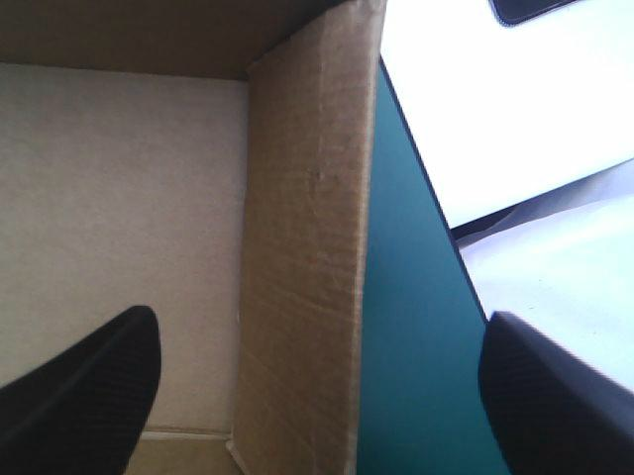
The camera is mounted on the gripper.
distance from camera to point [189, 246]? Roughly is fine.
Approximately 24 cm
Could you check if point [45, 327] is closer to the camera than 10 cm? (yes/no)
No
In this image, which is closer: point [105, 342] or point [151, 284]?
Point [105, 342]
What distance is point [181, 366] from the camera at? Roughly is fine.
Approximately 24 cm
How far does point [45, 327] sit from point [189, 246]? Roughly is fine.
Approximately 8 cm
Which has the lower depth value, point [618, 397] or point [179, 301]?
Point [618, 397]
